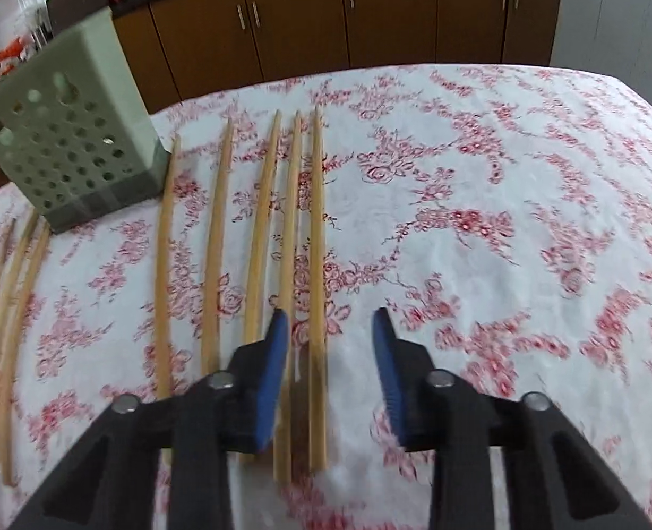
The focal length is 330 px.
Determine whether the green perforated utensil holder at (x=62, y=146) is positioned at a distance of less than 30 centimetres from the camera. Write 1 for yes and 0 for no. 1
Estimate the distance from the camera to pixel (x=331, y=318). Roughly is fine. approximately 15 centimetres
Is the tablecloth at (x=545, y=238) or pixel (x=270, y=108) the nearer one? the tablecloth at (x=545, y=238)
So how far is pixel (x=206, y=297) from the green perforated utensil holder at (x=62, y=146)? Roughly is fine. approximately 16 centimetres
